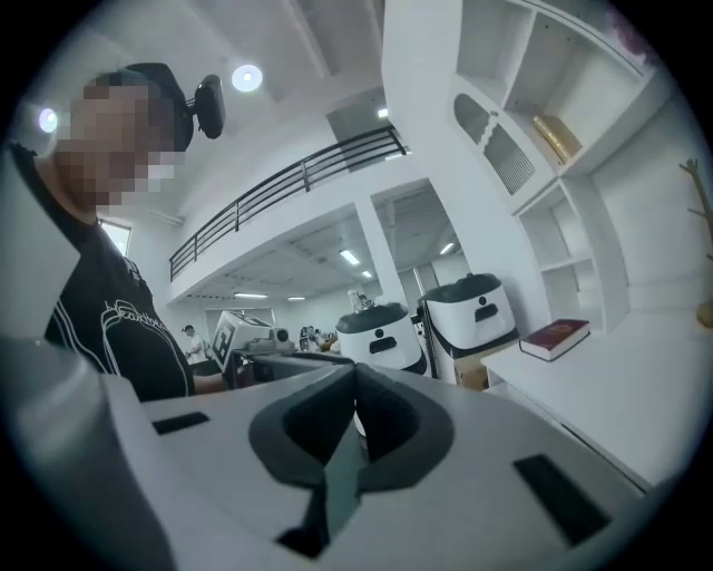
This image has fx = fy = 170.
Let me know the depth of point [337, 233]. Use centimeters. 314.6 cm
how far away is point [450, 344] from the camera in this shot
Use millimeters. 951 mm
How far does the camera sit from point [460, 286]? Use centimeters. 96.3 cm
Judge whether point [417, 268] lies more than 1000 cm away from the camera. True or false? False
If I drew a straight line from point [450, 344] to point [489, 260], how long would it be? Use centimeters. 82.1 cm
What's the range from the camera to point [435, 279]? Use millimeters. 6592 mm
